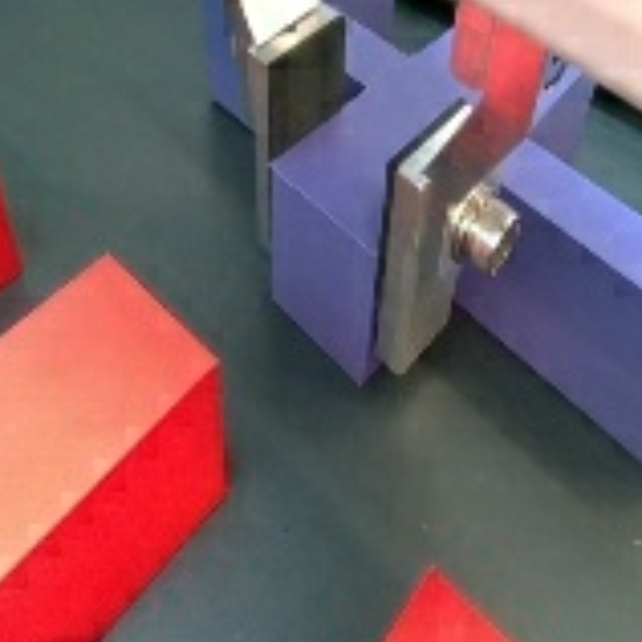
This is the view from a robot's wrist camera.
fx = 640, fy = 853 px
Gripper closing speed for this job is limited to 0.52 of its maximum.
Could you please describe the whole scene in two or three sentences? A gripper with two metal jaws is positioned around part of a blue-violet block on a dark surface. Bright red pieces lie nearby, some of them cut off by the edges of the photo.
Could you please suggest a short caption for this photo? Gripper jaws around a blue-violet block
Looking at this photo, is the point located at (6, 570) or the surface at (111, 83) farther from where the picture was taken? the surface at (111, 83)
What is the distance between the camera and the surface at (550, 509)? 13.2 centimeters
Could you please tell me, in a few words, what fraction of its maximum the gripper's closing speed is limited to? 0.52 of maximum
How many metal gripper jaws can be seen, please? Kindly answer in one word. Two
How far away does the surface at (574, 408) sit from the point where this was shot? 14.7 centimeters
